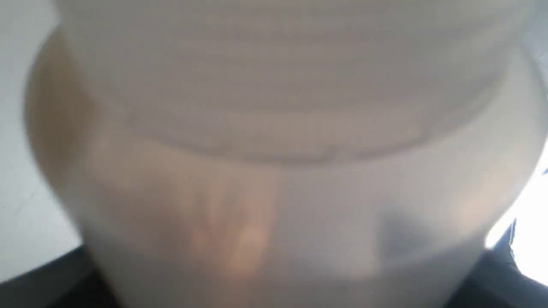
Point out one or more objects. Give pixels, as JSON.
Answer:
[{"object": "squeeze bottle", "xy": [274, 128]}]

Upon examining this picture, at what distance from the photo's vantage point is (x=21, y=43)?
24.6 centimetres

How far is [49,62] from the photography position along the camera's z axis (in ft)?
0.87

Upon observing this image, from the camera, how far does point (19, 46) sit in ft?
0.80

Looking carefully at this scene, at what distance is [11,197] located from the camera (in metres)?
0.25

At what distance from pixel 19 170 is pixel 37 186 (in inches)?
0.78

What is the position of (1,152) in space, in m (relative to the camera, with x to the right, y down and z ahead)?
(-0.171, 0.005, 0.241)

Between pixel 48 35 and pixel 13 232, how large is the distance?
13.6cm

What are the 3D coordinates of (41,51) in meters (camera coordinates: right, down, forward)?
(-0.159, -0.063, 0.262)

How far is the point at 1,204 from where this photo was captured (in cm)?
24.5

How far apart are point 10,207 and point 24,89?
7.8cm

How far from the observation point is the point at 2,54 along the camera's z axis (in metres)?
0.23

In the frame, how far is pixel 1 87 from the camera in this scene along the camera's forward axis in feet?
0.78

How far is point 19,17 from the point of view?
242mm
